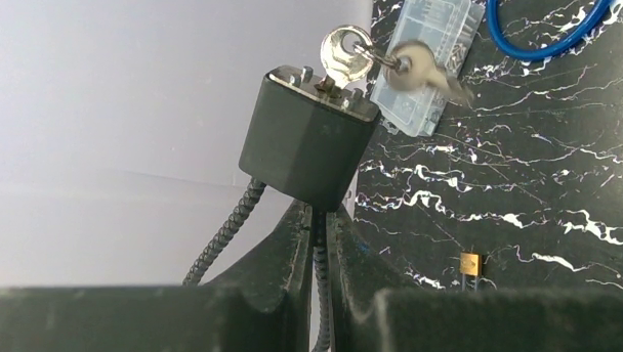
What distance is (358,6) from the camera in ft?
2.772

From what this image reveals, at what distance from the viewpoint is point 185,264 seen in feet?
2.396

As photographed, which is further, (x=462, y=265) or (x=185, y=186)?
(x=185, y=186)

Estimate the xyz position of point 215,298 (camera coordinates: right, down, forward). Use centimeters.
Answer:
(-0.8, 1.0, 3.6)

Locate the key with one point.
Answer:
(345,58)

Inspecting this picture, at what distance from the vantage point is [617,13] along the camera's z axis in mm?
415

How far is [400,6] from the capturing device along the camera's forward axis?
749mm

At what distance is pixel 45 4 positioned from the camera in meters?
0.623

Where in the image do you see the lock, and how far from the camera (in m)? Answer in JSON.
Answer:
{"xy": [307, 146], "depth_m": 0.121}

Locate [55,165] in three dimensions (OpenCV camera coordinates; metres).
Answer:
(-0.366, -0.016, 0.643)

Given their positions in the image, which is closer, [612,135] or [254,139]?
[254,139]

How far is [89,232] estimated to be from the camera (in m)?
0.668

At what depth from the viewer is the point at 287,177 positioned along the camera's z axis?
0.411 ft

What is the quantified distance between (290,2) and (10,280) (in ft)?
2.019

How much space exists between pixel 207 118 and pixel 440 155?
1.232ft

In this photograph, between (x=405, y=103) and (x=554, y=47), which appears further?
(x=405, y=103)

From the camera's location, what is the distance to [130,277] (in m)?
0.703

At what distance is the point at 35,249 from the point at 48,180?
0.323 ft

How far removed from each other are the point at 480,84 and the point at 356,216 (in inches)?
13.71
